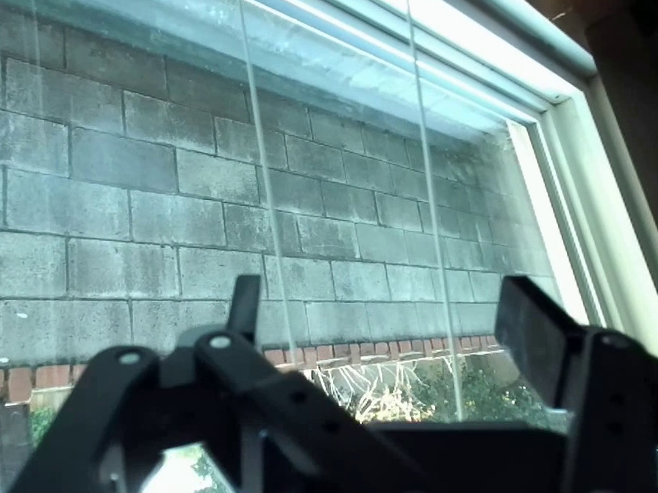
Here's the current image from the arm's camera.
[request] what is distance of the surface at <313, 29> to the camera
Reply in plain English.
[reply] That's 1.6 feet.
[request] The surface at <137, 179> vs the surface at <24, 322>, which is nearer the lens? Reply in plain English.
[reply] The surface at <24, 322> is closer to the camera.
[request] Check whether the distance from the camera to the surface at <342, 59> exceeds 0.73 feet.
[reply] Yes.
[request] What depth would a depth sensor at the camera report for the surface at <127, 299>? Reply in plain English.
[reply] Around 5.6 feet.
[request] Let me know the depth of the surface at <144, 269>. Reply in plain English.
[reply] 5.9 feet.
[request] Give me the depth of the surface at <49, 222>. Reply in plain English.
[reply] I'd estimate 5.3 feet.
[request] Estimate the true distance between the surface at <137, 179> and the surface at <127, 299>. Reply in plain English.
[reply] 1.5 feet or so.
